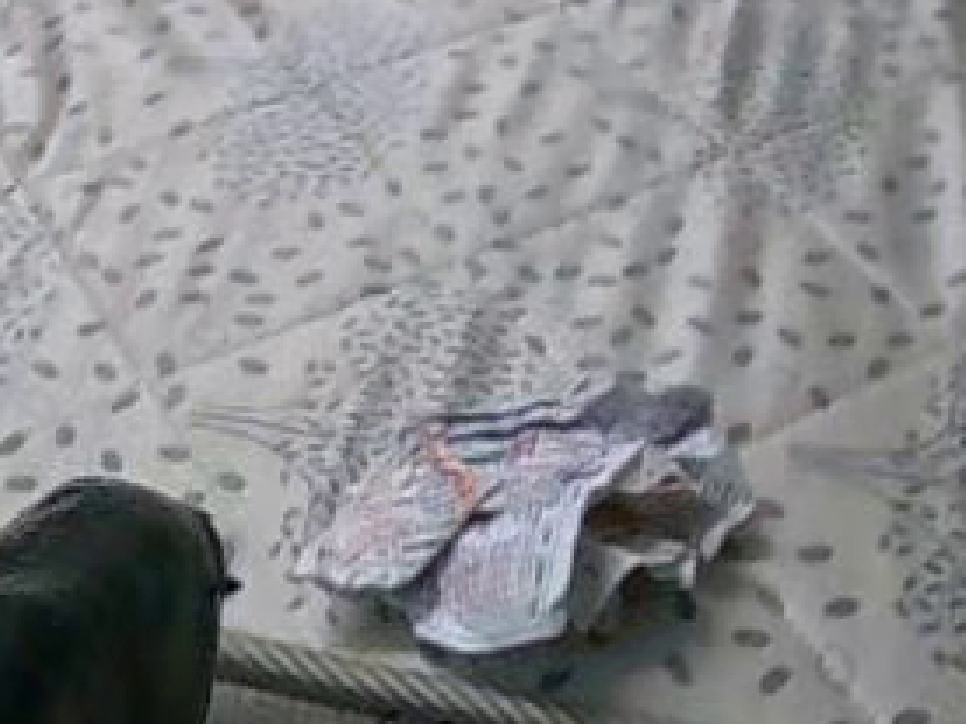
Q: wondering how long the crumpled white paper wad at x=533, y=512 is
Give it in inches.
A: Around 4.2 in
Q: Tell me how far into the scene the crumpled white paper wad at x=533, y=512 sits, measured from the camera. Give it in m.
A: Around 0.320 m
